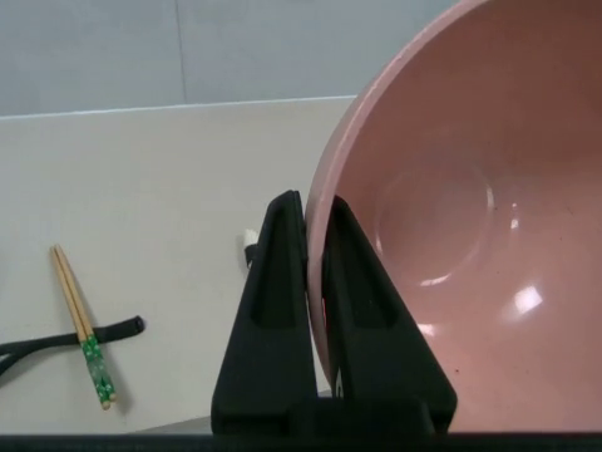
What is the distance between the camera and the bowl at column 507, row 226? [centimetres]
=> 17.8 centimetres.
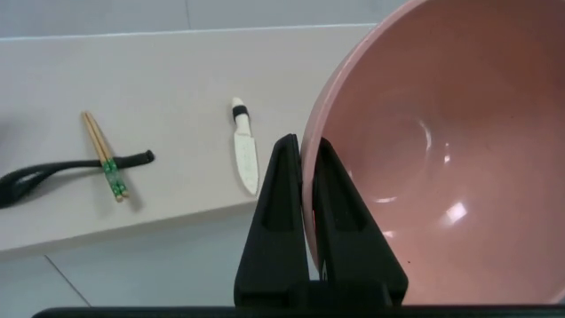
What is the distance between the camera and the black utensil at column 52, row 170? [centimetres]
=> 32.4 centimetres.
